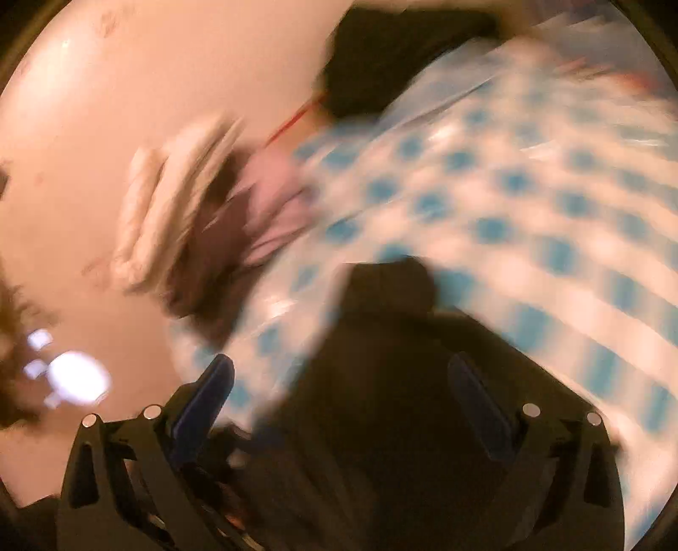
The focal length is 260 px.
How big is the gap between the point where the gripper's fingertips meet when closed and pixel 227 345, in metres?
0.383

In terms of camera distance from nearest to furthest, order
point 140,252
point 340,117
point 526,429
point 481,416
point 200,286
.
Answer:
point 526,429 < point 481,416 < point 140,252 < point 200,286 < point 340,117

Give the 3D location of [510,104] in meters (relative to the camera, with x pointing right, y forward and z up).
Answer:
(0.319, 0.321, 0.334)

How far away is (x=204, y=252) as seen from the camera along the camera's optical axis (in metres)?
0.367

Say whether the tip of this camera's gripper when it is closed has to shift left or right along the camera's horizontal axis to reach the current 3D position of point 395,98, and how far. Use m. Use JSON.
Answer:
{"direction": "right", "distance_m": 0.137}

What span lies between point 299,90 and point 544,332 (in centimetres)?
78.1

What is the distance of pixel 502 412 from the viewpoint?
0.211 ft

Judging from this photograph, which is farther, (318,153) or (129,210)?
(318,153)

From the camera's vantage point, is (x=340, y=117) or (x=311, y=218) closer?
(x=311, y=218)

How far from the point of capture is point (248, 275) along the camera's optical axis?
0.441 metres

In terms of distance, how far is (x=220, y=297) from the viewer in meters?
0.428

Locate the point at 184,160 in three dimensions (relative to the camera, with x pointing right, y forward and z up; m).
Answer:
(-0.250, 0.331, 0.197)

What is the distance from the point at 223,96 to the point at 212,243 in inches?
18.43

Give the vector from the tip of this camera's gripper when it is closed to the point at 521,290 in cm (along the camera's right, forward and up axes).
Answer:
(16.7, 6.9, 3.1)

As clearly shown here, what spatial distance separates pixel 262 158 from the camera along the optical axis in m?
0.406

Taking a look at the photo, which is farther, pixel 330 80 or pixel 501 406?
pixel 330 80

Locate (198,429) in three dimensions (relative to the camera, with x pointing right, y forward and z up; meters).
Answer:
(-0.049, 0.071, -0.050)

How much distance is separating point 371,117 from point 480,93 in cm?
27.1

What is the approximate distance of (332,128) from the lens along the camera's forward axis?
0.532m

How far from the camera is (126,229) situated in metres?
0.326

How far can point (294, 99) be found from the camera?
59.7cm

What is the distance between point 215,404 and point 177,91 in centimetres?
75.4

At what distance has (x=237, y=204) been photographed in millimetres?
377

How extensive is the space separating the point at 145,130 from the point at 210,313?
53.0cm

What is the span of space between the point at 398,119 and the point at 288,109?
327mm

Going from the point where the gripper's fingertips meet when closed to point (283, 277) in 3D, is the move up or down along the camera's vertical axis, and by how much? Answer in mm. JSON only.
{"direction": "up", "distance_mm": 46}

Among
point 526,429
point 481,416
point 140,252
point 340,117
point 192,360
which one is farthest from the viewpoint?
point 340,117
